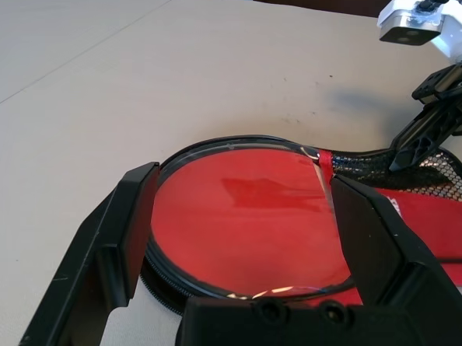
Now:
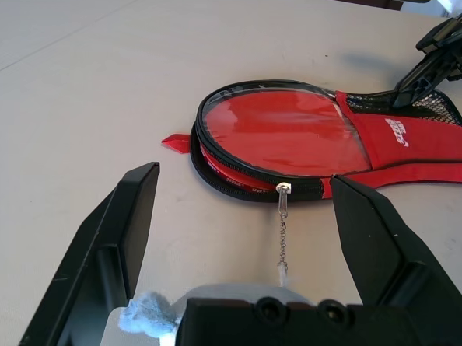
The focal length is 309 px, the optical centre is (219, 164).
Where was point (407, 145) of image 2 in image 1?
hidden
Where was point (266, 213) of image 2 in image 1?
hidden
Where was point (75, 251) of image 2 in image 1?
on the gripper
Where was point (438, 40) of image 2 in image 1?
[440, 90]
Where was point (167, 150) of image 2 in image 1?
hidden
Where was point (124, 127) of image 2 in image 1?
[70, 206]
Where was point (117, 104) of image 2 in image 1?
[68, 174]
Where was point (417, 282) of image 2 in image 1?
on the gripper
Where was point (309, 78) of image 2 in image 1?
[291, 128]
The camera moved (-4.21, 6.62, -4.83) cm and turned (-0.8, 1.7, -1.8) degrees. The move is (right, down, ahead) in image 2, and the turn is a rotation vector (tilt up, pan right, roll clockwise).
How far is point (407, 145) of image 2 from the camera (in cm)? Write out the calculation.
Match in image 1: hidden, so can't triangulate
Estimated depth ≈ 27.0 cm
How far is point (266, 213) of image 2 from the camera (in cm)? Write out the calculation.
Match in image 1: hidden, so can't triangulate
Estimated depth ≈ 24.0 cm
